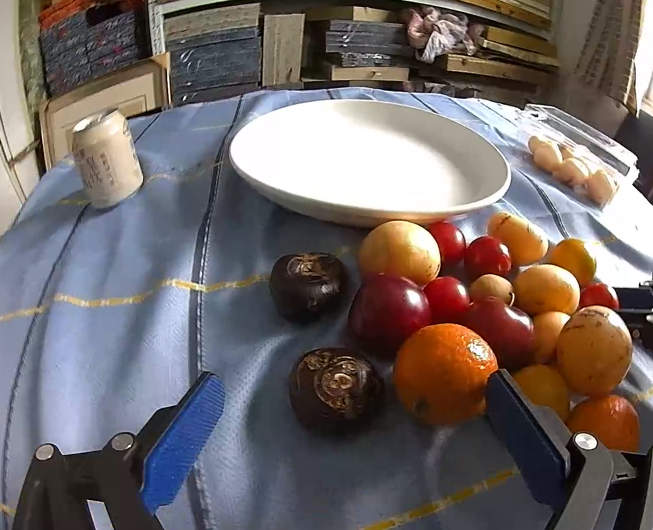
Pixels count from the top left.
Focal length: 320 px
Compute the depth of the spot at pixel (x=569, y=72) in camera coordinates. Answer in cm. 108.1 centimeters
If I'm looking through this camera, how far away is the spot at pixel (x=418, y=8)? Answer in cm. 108.2 centimeters
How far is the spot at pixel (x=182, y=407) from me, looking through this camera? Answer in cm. 8.3 centimeters
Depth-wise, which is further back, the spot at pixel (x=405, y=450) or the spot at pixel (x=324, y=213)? the spot at pixel (x=324, y=213)
